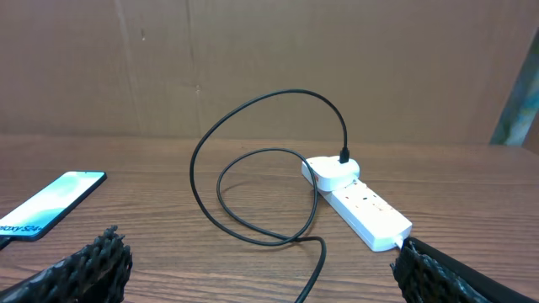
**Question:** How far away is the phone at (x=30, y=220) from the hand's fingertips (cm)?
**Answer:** Roughly 42.3 cm.

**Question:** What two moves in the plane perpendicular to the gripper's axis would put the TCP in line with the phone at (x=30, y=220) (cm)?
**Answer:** 32.1 cm left, 16.7 cm down.

